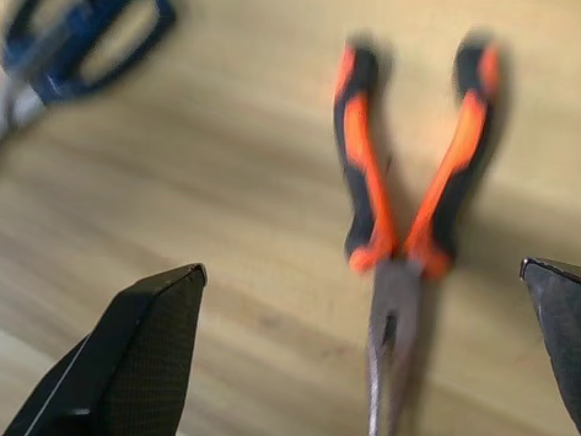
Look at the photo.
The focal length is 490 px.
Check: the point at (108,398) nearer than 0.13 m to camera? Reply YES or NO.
YES.
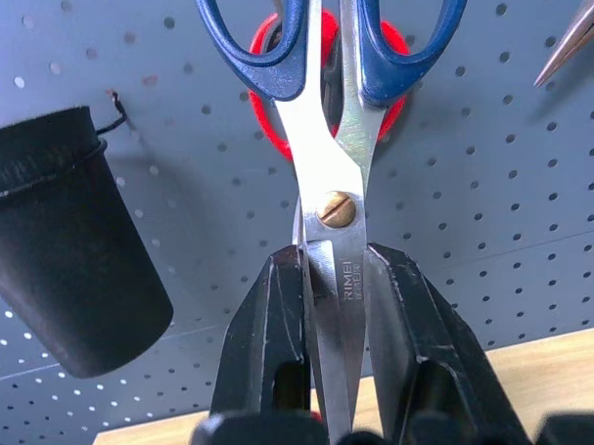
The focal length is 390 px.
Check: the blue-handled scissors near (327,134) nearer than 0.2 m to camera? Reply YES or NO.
YES.
